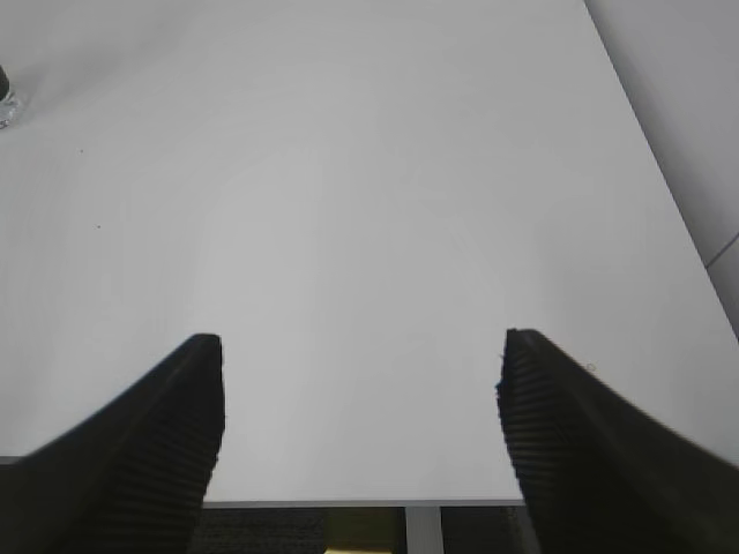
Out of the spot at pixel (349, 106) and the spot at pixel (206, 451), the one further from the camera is the spot at pixel (349, 106).
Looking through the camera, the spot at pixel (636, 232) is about 46.7cm away.
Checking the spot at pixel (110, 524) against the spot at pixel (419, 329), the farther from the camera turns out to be the spot at pixel (419, 329).
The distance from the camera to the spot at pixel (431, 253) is 43.1cm.
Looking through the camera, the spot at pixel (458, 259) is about 43.1cm away.
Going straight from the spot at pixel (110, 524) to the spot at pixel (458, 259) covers 37.6cm.
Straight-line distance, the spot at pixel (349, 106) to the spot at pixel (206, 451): 44.5cm.
